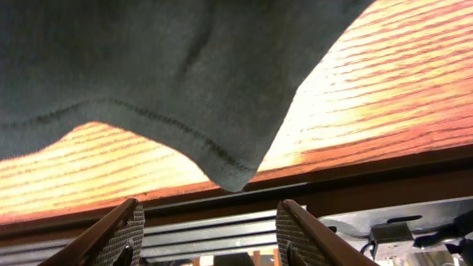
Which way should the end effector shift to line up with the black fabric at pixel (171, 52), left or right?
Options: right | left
left
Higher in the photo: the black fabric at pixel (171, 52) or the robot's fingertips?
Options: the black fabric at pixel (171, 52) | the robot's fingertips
the black fabric at pixel (171, 52)
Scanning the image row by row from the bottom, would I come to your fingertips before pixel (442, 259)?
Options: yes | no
no
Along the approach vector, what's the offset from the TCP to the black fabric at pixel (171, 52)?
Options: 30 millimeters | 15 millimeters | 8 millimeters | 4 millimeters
30 millimeters
